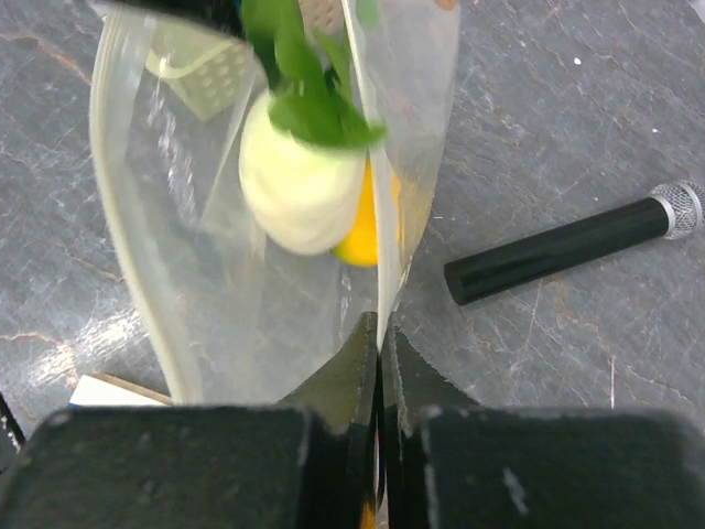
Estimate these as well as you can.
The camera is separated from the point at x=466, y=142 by 0.412 m.
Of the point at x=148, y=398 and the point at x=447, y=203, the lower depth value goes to the point at x=148, y=398.
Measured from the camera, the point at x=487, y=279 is 0.363 m away.
